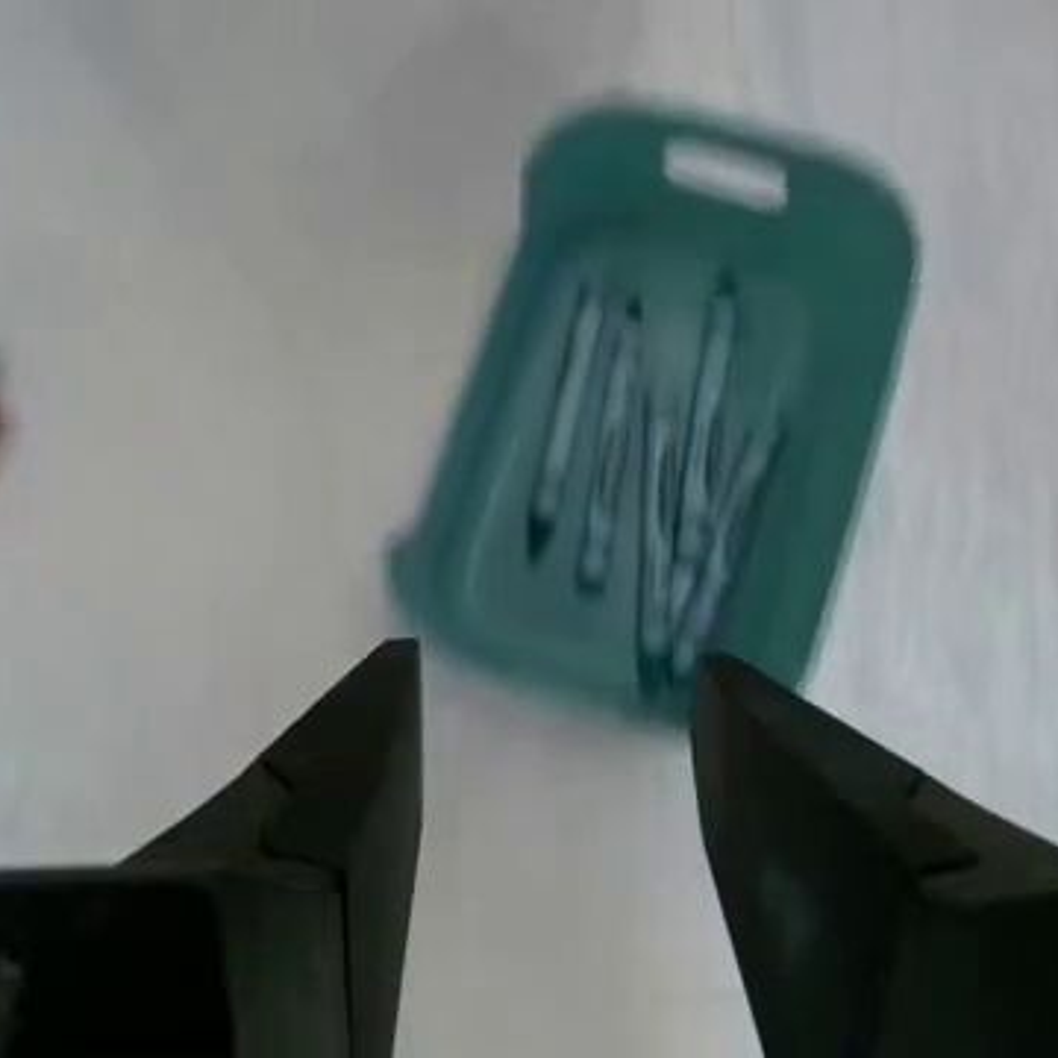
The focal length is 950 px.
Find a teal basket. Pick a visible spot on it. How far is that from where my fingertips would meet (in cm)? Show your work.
Where the fingertips would meet: pixel (569, 697), depth ≈ 10.9 cm
Teal basket: pixel (668, 415), depth ≈ 28.8 cm
Ahead = object depth - fingertip depth = 28.8 - 10.9 = 17.9 cm
Right of the fingertips ≈ 4.8 cm
Down from the fingertips ≈ -5.5 cm
Distance = sqrt(ahead^2 + right^2 + down^2) = sqrt(17.9^2 + 4.8^2 + (-5.5)^2) = 19.3 cm
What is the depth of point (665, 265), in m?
0.30
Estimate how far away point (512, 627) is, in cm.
27.8
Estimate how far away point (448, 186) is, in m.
0.32
